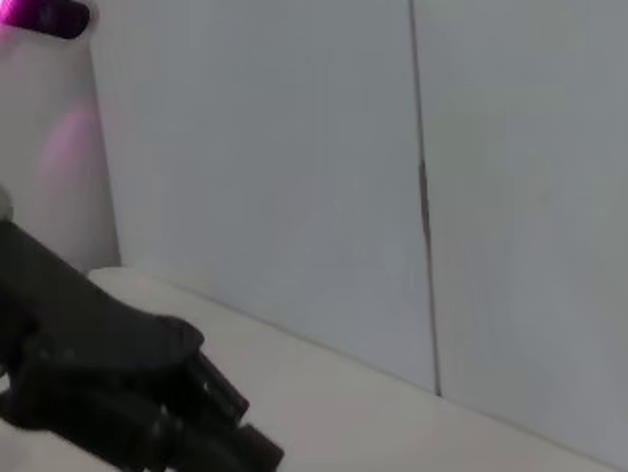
Pick the nearer of point (515, 250) and point (182, 250). Point (515, 250)
Using depth, how far is point (182, 250) from point (127, 428) in centimetres? No need to be exact. Approximately 53 cm
At what distance from the camera does point (127, 428) appear in centimetres? No need to be exact. Approximately 47 cm
What is the depth value of point (457, 80) in centimetres? No need to be exact. Approximately 68 cm
